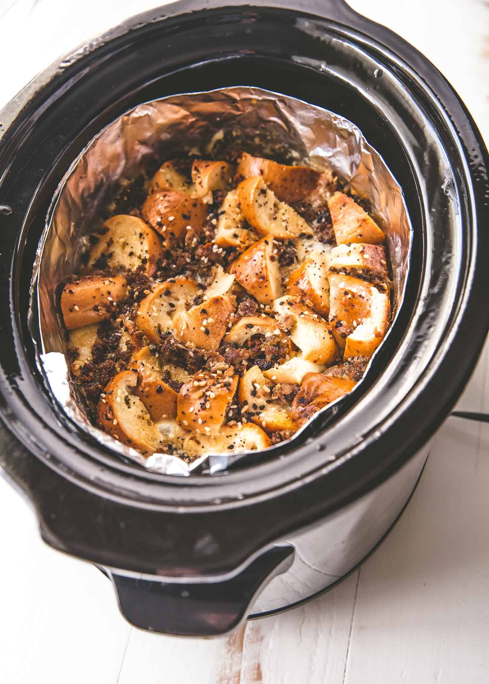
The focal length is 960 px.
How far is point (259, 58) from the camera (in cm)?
61.3
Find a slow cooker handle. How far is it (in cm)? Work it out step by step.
Position in the image: (197, 598)
Opposite edges: (123, 615), (290, 564)
Span in pixels = √((290 - 123)² + (615 - 564)²) = 175 px
Actual span ≈ 9.0 cm
Distance from the camera = focal length × actual span / span in pixels = 960 × 9.0 / 175 = 49.4 cm
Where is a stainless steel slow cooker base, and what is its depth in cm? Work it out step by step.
Position in the image: (340, 542)
Opposite edges: (252, 618), (430, 445)
Span in pixels = √((430 - 252)² + (618 - 445)²) = 248 px
Actual span ≈ 15.0 cm
Distance from the camera = focal length × actual span / span in pixels = 960 × 15.0 / 248 = 58.1 cm
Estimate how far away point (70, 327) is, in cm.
62.4
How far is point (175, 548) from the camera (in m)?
0.476
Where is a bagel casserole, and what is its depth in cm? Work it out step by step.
Position in the image: (225, 306)
Opposite edges: (77, 394), (370, 216)
Span in pixels = √((370 - 77)² + (394 - 216)²) = 343 px
Actual span ≈ 22.2 cm
Distance from the camera = focal length × actual span / span in pixels = 960 × 22.2 / 343 = 62.1 cm
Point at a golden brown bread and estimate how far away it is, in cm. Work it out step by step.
Position in the image: (228, 440)
Opposite edges: (183, 445), (268, 437)
Span in pixels = √((268 - 183)² + (445 - 437)²) = 85 px
Actual span ≈ 5.1 cm
Distance from the camera = focal length × actual span / span in pixels = 960 × 5.1 / 85 = 57.6 cm
